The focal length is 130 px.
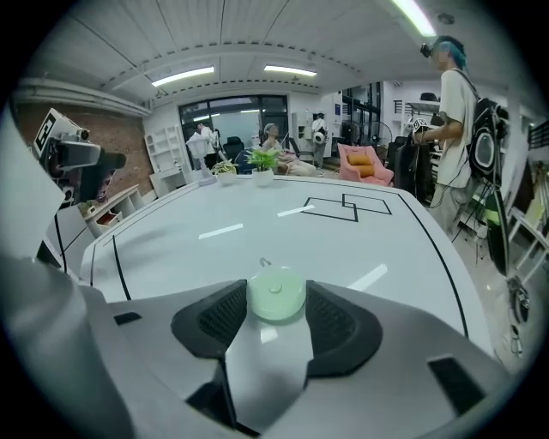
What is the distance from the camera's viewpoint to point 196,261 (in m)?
0.151

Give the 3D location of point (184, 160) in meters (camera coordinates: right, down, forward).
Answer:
(-2.744, -1.738, 3.223)

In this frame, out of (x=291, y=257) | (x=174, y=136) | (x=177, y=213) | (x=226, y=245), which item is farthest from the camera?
(x=174, y=136)

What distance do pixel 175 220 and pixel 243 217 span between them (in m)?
0.164

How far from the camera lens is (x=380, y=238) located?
15.3 centimetres

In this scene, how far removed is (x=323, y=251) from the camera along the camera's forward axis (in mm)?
149

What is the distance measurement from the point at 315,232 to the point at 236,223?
13.0 cm

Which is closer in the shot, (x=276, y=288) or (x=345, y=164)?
(x=276, y=288)

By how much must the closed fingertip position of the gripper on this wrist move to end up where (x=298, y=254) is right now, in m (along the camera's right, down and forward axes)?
(0.033, -0.010, 0.044)

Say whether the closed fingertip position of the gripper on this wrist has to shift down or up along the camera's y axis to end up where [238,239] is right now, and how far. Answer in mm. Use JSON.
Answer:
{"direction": "up", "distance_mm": 22}

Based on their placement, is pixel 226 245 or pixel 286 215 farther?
pixel 286 215

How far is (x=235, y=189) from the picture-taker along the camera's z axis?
1.194 ft

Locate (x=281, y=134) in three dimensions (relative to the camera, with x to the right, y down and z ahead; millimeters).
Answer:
(208, -3129, 4291)

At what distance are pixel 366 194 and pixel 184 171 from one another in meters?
4.123

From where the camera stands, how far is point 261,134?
11.845 ft

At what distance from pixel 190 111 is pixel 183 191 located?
4752 millimetres

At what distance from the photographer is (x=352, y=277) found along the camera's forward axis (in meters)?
0.115

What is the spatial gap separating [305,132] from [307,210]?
476.2cm

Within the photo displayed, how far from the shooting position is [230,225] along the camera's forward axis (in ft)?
0.693

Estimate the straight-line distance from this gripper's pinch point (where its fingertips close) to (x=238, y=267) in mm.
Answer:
50

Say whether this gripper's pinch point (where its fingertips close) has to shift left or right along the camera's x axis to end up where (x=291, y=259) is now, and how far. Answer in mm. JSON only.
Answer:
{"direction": "right", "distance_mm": 24}

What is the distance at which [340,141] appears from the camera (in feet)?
15.407

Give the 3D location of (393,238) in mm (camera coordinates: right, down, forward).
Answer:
(170, 29, 148)

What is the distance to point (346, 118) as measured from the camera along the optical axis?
180.49 inches

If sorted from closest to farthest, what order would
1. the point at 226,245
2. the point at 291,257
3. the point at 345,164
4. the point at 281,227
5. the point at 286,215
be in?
the point at 291,257 < the point at 226,245 < the point at 281,227 < the point at 286,215 < the point at 345,164

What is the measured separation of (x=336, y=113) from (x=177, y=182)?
6.547m

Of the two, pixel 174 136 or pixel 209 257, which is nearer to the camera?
pixel 209 257
